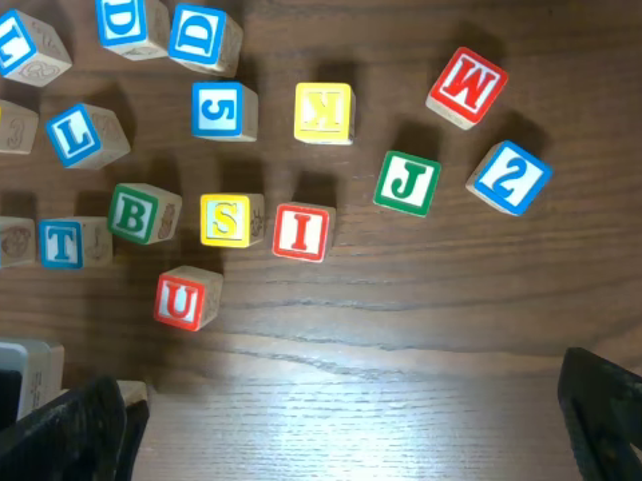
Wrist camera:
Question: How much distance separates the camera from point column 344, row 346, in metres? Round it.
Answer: 0.28 metres

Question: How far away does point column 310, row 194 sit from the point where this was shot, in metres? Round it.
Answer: 0.27 metres

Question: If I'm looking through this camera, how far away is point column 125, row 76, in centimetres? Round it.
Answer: 28 centimetres

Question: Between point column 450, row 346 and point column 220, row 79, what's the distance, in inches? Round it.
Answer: 9 inches

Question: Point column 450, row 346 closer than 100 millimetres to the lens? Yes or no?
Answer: no

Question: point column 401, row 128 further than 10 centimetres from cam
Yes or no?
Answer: yes

